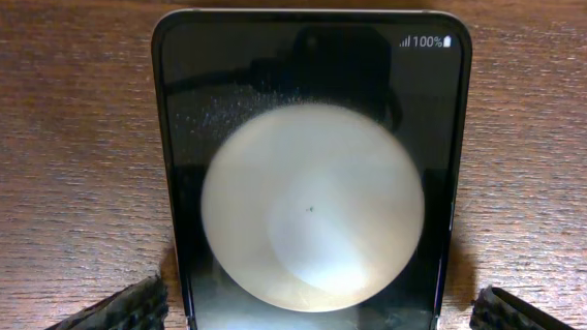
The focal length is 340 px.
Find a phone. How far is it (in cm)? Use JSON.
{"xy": [247, 62], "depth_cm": 7.5}
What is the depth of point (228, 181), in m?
0.082
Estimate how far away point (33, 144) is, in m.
0.088
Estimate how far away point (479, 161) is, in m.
0.090
